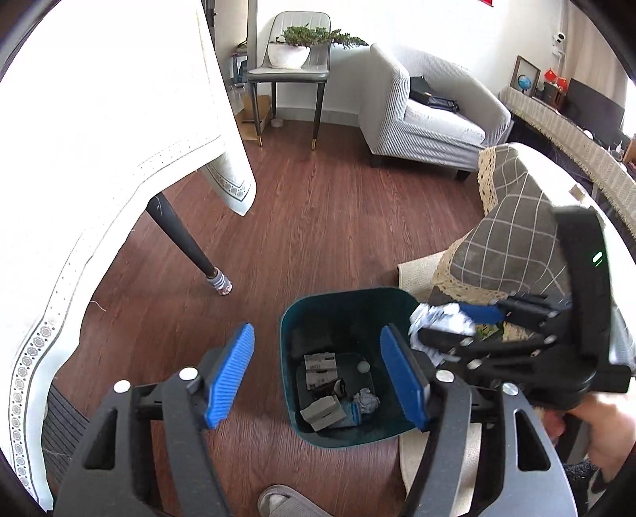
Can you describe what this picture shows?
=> A gripper with blue pads holds crumpled white material near a bin on a wood-look floor, in a room with an armchair, a potted plant on a chair and a cloth-covered table.
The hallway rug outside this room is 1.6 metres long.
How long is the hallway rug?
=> The hallway rug is 1.6 metres long.
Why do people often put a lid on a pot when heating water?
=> A lid keeps heat in, so the water boils faster.
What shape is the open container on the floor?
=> Rectangular with rounded corners
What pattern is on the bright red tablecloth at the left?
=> The tablecloth is white, with a patterned border.
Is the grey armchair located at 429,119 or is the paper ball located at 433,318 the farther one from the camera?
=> grey armchair
